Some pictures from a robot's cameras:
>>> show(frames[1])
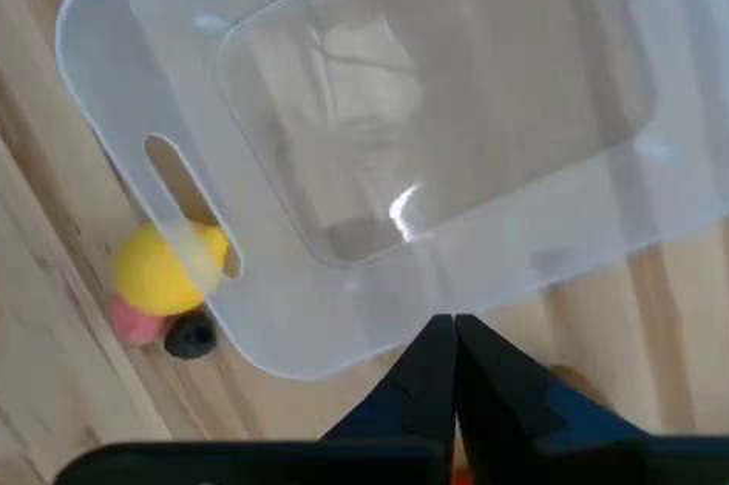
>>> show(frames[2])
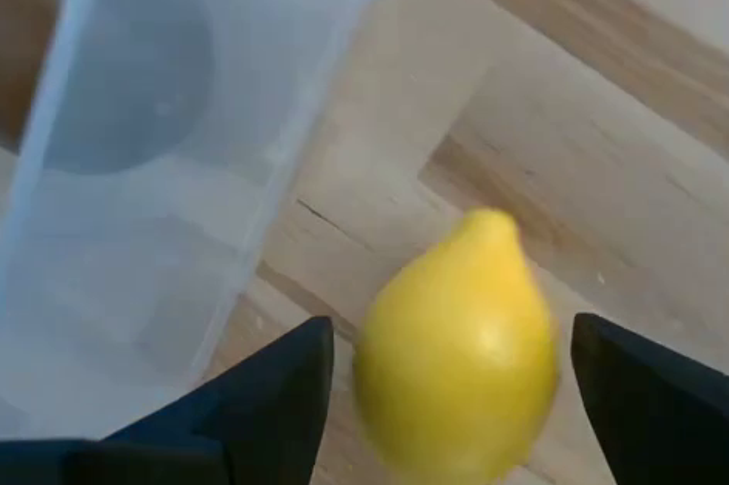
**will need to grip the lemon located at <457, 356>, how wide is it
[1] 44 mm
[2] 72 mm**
[1] 44 mm

